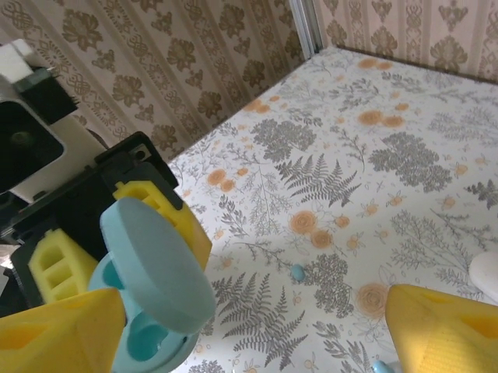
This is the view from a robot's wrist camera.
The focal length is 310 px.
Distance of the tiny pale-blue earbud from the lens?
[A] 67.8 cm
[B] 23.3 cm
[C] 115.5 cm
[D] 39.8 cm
[D] 39.8 cm
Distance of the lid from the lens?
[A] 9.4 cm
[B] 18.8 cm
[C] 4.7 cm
[A] 9.4 cm
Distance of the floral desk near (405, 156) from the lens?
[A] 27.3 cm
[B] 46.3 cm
[B] 46.3 cm
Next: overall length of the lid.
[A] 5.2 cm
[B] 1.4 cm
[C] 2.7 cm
[A] 5.2 cm
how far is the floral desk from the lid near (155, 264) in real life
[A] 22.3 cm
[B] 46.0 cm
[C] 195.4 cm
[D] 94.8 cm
[B] 46.0 cm
